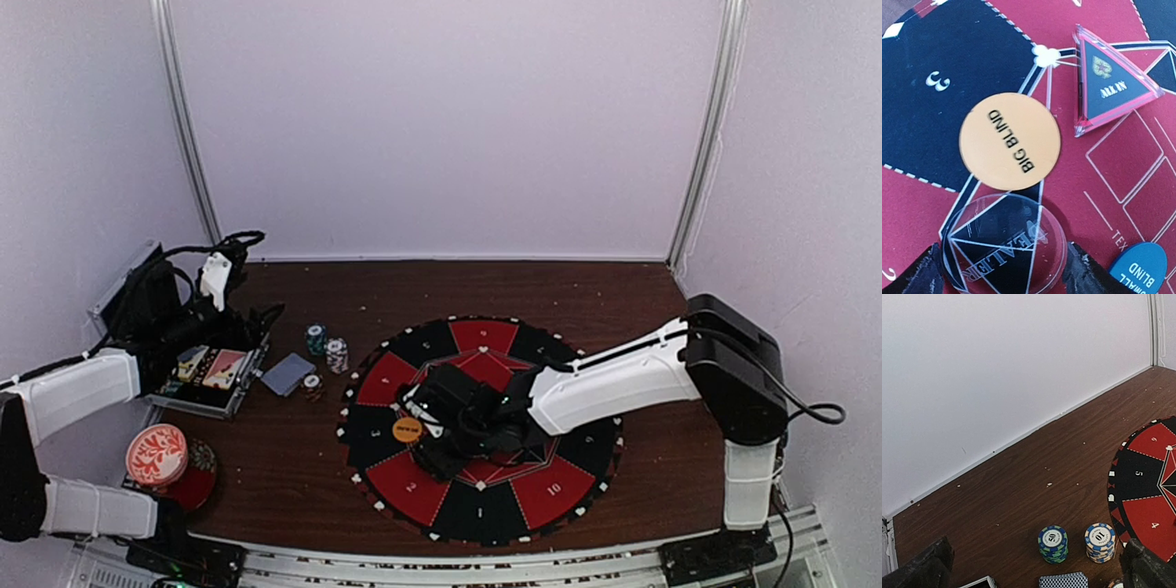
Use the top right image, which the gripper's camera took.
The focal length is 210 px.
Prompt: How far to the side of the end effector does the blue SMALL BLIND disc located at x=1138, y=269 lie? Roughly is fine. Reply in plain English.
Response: 8 cm right or so.

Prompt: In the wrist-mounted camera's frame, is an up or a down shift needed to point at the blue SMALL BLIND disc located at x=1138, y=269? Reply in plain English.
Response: The gripper should go down.

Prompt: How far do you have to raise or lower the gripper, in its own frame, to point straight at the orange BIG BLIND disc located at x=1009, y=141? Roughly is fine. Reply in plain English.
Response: 5 cm up in the tool frame.

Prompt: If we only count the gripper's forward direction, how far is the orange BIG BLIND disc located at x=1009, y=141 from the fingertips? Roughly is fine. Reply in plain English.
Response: The orange BIG BLIND disc located at x=1009, y=141: 3 cm.

